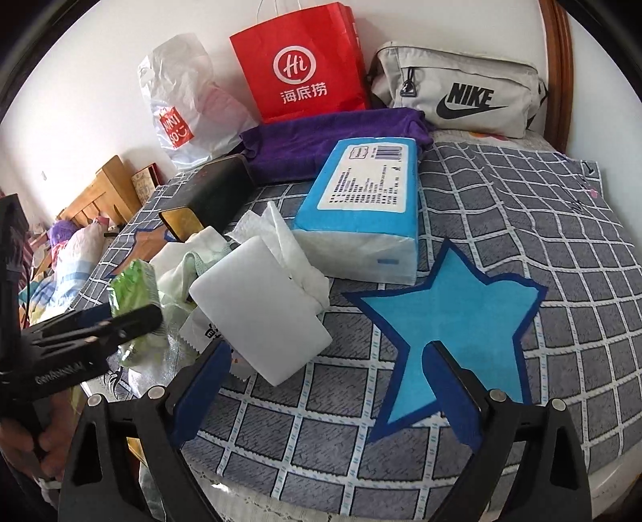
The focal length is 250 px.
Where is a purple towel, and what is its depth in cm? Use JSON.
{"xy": [284, 151], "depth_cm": 40.1}
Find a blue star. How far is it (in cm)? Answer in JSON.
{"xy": [478, 314], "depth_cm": 15.0}
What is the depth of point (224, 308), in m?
0.124
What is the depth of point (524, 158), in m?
0.272
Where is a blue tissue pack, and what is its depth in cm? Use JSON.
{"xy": [355, 223], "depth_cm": 16.0}
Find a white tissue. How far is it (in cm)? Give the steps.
Location: (271, 227)
Opposite edges: (245, 213), (329, 288)
Size in pixels = √((329 − 245)² + (288 − 213)²) = 113 px
Real size ≈ 8.3 cm
Distance = focal length × real size / size in pixels = 250 × 8.3 / 113 = 18.4 cm
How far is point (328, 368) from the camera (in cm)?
15.9
